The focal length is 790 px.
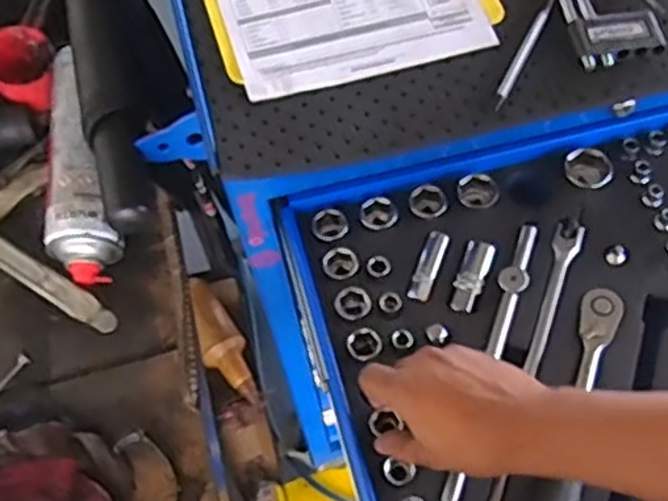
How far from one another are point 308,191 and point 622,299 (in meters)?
0.276

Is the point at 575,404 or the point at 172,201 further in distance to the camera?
the point at 172,201

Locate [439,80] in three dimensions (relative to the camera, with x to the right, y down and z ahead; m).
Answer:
(0.088, -0.135, 0.647)

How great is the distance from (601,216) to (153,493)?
1.436ft

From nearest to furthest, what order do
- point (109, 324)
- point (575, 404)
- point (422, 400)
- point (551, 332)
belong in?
1. point (575, 404)
2. point (422, 400)
3. point (551, 332)
4. point (109, 324)

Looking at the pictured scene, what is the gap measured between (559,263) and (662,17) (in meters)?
0.229

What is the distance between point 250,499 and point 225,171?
0.882 metres

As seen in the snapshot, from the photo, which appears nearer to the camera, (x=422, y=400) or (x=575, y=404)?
(x=575, y=404)

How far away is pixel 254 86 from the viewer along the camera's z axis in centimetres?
64.9

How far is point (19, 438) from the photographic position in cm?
66.4

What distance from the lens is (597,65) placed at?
2.079ft

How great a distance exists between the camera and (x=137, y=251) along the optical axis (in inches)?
29.12

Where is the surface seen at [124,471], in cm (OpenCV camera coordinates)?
(-16.9, 18.1, 64.9)

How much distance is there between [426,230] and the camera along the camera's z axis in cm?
67.0

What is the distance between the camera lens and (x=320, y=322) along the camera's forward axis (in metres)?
0.616

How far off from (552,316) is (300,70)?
284 mm

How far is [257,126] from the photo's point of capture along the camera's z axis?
0.627 meters

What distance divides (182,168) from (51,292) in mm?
156

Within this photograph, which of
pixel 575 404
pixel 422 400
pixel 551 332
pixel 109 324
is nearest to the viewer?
pixel 575 404

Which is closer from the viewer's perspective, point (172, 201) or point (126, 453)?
point (126, 453)

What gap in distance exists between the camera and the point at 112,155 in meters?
0.676

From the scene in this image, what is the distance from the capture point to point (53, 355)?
710 mm

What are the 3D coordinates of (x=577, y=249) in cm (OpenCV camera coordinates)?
(20.6, 0.0, 64.9)
